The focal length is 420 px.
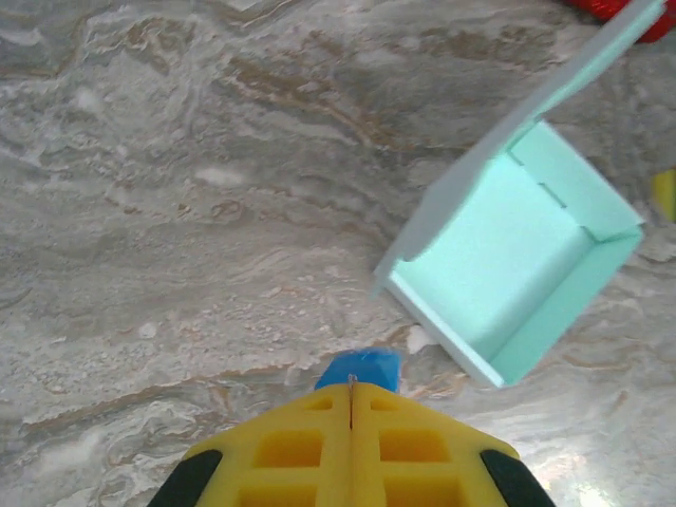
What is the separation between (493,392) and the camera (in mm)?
282

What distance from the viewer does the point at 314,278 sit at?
0.285 metres

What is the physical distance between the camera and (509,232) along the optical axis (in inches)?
12.07

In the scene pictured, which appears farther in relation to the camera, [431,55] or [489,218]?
[431,55]

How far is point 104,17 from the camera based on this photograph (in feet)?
1.015

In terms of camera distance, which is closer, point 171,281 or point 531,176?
point 171,281

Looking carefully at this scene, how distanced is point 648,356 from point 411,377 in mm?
179

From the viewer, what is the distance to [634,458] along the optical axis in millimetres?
282

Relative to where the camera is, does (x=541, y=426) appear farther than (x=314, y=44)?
No

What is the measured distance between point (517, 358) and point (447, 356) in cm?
4.5

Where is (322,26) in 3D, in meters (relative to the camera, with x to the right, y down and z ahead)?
(-0.016, -0.181, 0.329)

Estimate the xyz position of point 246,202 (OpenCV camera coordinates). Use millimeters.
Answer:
(-68, -36, 291)

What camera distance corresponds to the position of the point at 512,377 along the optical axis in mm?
261

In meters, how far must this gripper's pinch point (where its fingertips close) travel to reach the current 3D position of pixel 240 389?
0.192

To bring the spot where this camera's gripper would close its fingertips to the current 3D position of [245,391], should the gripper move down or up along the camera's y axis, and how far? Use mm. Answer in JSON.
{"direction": "down", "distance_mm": 53}

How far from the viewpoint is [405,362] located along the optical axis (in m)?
0.280

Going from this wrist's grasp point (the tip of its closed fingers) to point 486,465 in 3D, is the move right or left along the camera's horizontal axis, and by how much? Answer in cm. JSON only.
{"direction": "right", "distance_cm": 1.9}

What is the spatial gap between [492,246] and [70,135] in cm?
31.1

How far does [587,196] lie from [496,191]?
0.202ft

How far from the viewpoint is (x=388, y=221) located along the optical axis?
11.82 inches

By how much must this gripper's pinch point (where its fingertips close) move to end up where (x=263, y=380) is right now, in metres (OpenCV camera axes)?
(-0.053, 0.047, 0.175)

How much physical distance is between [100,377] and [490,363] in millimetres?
255

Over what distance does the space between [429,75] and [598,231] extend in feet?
0.580

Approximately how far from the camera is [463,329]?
0.942 ft

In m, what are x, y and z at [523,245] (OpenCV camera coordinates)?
(0.133, -0.006, 0.306)

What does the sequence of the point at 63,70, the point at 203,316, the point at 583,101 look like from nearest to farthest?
the point at 203,316
the point at 63,70
the point at 583,101

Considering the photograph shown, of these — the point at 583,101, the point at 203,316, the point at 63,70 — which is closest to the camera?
the point at 203,316
